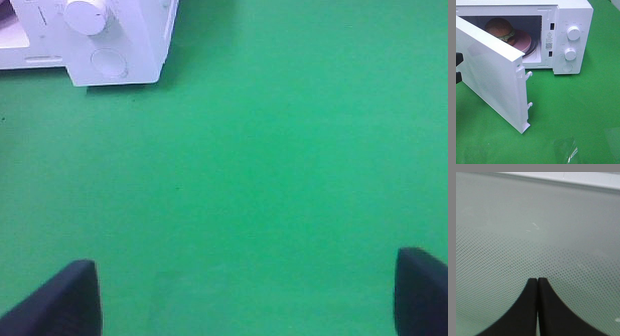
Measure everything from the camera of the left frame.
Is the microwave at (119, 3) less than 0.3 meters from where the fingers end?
No.
